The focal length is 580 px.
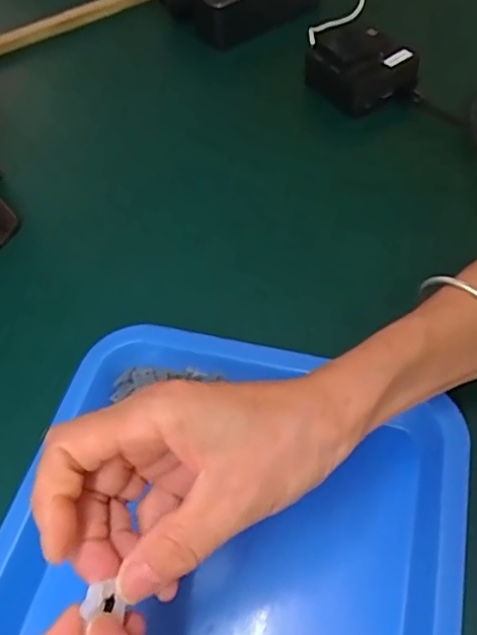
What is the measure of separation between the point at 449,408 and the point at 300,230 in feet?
1.18

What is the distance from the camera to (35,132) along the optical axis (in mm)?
655

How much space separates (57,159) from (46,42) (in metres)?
0.13

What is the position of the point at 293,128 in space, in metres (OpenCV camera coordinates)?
(0.052, -0.181, 0.541)

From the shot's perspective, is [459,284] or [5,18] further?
[5,18]

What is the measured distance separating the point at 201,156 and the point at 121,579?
477 millimetres

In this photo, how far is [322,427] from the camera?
239 millimetres

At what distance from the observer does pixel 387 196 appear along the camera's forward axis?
1.839ft

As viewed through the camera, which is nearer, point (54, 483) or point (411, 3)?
point (54, 483)

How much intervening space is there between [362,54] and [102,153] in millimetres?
321

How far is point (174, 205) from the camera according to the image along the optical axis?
0.68 m

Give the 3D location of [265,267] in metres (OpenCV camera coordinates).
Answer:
(0.033, -0.061, 0.705)

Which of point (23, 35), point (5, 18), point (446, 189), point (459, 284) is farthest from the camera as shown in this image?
point (5, 18)

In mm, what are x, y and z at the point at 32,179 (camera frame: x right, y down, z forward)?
(-245, -165, 691)

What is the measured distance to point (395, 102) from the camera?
18.83 inches

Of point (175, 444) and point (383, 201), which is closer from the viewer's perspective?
point (175, 444)

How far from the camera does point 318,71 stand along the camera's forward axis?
0.49 meters

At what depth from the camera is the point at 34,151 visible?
67.1cm

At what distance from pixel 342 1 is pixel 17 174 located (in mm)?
417

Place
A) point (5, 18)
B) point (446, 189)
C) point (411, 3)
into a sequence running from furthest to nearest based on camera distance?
point (411, 3) → point (5, 18) → point (446, 189)

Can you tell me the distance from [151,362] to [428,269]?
0.36 m

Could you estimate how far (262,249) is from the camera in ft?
2.25

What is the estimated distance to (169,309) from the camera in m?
0.78
